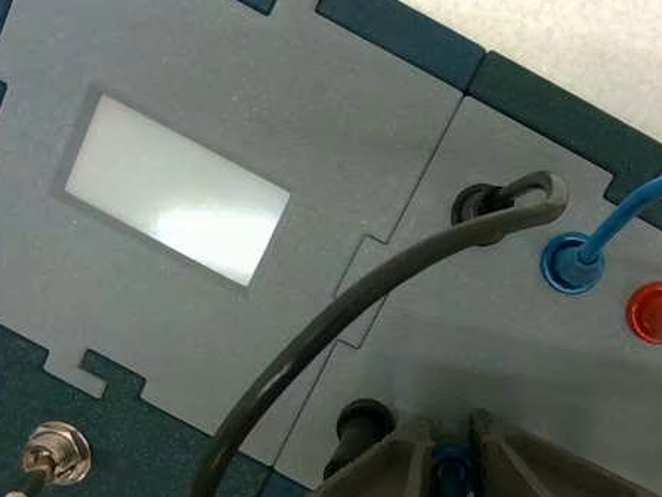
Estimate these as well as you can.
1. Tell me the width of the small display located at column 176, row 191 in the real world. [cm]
2.5 cm, roughly.
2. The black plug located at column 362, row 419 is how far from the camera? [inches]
Looks like 5.6 in.
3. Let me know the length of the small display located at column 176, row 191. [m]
Around 0.049 m, longest side.
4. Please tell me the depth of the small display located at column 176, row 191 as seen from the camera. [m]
It's 0.144 m away.
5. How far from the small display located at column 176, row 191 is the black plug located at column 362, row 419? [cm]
About 6.7 cm.
